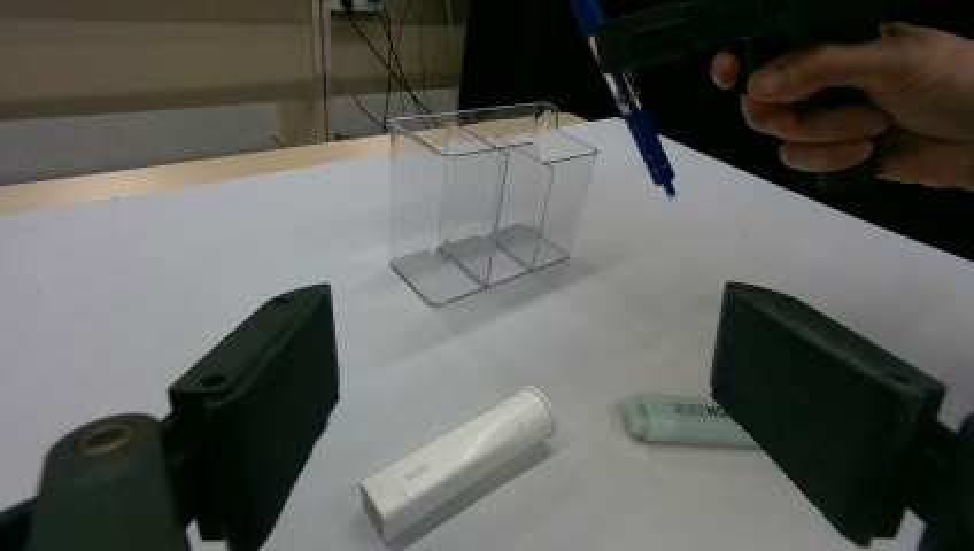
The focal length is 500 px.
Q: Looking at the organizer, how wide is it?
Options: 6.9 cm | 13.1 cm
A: 13.1 cm
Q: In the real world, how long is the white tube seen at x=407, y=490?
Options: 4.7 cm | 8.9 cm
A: 8.9 cm
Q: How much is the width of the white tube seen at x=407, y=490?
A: 2.3 cm
